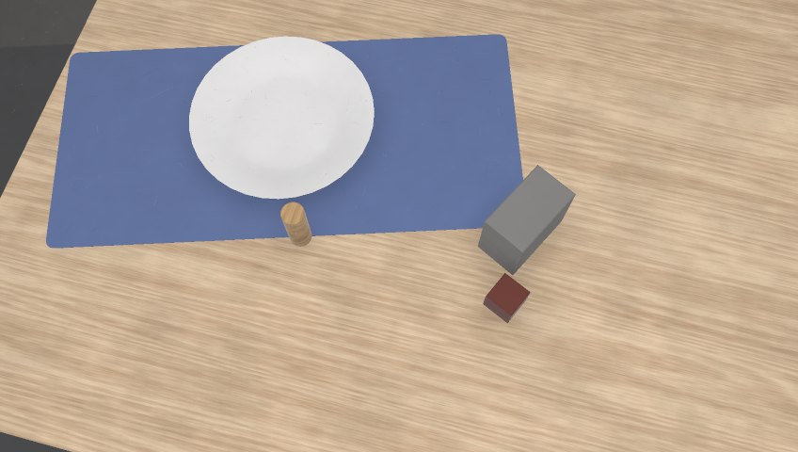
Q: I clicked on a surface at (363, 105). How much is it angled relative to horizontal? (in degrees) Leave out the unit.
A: 27
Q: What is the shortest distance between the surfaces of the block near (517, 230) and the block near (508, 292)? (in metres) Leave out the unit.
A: 0.014
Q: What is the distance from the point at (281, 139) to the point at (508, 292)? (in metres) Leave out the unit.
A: 0.347
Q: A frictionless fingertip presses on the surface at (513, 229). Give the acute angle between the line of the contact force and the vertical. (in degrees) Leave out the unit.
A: 0
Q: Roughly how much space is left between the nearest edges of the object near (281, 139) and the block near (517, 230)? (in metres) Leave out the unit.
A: 0.179
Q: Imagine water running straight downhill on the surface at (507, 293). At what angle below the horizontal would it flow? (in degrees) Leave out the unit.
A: 0
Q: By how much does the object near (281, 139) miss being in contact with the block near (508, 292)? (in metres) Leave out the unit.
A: 0.226
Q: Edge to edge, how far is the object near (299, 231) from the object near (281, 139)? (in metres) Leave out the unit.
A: 0.028
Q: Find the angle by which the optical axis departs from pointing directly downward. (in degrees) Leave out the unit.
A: 21
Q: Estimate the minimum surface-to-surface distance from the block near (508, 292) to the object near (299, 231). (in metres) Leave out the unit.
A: 0.220
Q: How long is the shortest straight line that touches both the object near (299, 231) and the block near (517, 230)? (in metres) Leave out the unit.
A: 0.201
